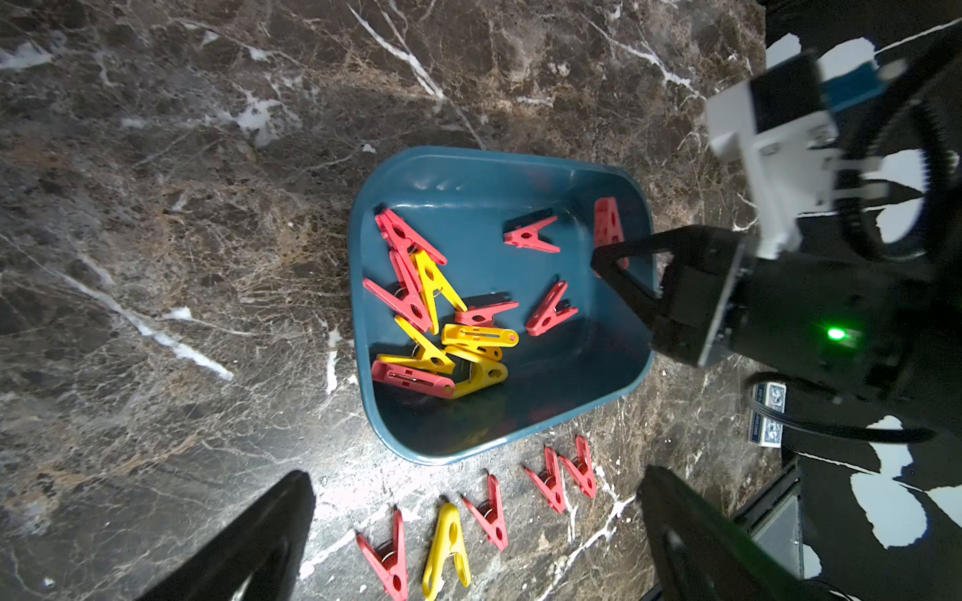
The teal storage box seen at (468, 182): offset from the fingertips, in the hand frame in metres? Round it.
Answer: To get to the teal storage box seen at (468, 182): 0.00 m left, 0.05 m up and 0.18 m forward.
